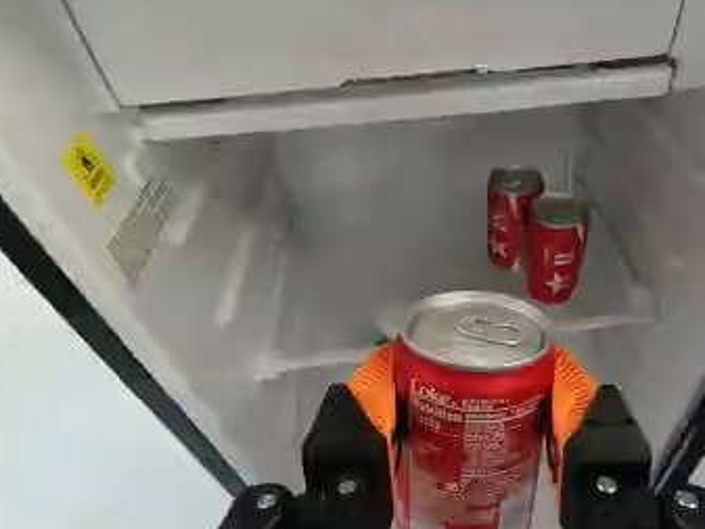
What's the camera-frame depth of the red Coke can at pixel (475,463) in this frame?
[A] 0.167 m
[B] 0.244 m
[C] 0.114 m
A
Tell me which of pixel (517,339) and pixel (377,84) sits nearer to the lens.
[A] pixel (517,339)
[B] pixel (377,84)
A
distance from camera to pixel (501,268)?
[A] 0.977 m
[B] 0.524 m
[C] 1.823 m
B
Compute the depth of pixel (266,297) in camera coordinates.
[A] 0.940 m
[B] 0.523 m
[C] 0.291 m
B
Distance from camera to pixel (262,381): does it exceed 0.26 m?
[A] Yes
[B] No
A
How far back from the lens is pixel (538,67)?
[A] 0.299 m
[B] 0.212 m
A
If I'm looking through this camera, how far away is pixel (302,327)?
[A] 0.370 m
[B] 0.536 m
B
